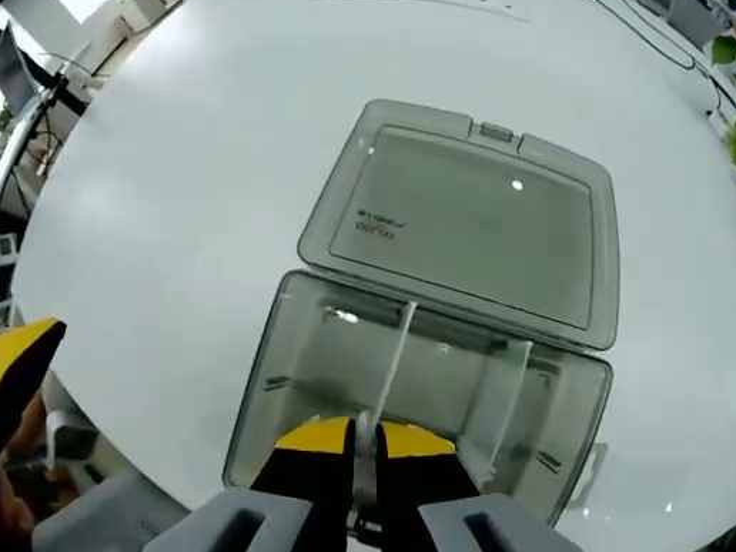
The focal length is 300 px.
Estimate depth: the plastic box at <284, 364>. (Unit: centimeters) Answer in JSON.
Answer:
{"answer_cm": 14.9}
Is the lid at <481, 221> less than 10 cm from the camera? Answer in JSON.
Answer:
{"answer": false}
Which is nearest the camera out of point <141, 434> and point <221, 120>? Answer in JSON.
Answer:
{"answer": "point <141, 434>"}
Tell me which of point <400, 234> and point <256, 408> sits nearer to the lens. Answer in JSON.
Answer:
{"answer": "point <256, 408>"}
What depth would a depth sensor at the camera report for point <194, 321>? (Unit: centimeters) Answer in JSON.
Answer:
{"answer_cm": 18.0}
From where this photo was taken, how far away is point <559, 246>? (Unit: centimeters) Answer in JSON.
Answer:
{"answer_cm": 13.6}
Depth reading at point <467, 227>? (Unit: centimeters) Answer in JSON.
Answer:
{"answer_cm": 14.5}
